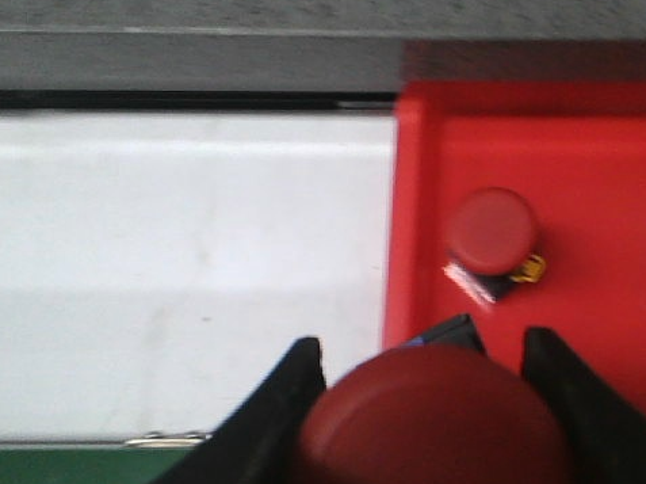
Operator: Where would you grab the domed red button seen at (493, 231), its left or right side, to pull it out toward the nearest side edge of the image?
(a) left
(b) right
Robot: b
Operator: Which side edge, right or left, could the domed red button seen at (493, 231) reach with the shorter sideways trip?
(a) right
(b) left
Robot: a
